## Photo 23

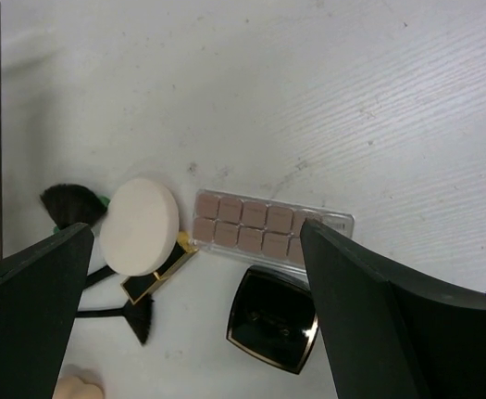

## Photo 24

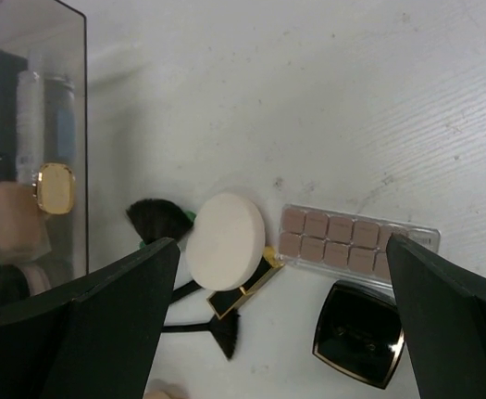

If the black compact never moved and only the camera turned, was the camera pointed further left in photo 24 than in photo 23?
Yes.
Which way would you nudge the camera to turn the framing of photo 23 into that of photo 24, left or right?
Left.
